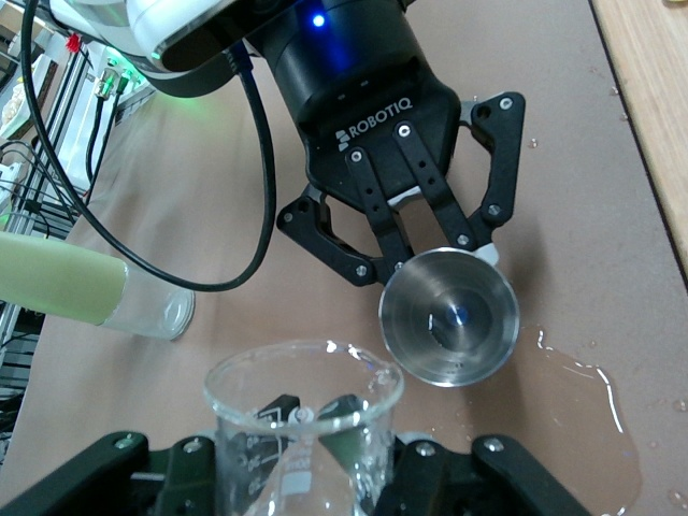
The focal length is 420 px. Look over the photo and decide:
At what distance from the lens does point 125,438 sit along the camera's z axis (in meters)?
0.102

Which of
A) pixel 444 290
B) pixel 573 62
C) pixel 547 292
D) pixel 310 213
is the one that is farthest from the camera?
pixel 573 62

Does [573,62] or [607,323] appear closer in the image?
[607,323]

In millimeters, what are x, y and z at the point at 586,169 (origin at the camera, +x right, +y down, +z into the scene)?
(154, -58, 265)

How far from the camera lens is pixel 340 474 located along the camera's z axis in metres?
0.094

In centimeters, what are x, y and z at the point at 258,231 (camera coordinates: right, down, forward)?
(-9.7, -3.1, 45.6)

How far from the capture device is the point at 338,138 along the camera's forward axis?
204mm

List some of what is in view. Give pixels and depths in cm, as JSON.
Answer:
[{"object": "puddle", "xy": [559, 413], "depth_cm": 23.0}]

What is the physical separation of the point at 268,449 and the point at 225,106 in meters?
0.595

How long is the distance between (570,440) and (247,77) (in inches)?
9.85

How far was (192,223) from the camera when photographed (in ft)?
1.799

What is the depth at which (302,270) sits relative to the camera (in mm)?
393

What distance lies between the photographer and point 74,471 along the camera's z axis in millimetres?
90

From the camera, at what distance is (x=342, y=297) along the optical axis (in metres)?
0.353

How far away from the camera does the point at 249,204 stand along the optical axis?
1.583 ft

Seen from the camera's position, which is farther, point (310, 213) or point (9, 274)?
point (9, 274)

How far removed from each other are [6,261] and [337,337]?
0.287 m

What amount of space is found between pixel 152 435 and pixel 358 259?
0.384 metres
